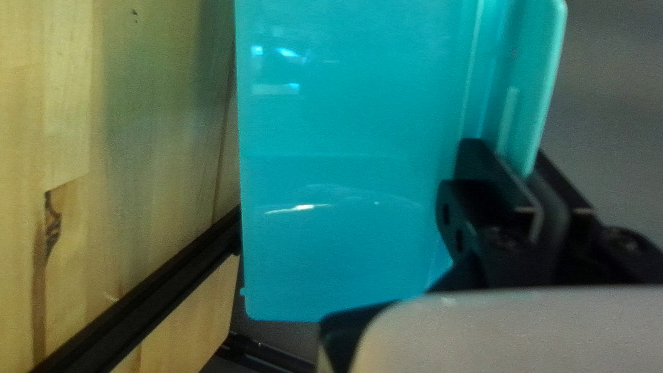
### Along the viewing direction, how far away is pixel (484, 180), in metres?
0.140 meters.

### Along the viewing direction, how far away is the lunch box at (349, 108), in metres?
0.148 meters.

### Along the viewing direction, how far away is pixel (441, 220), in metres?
0.155 meters.

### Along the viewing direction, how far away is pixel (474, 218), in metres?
0.131 meters.

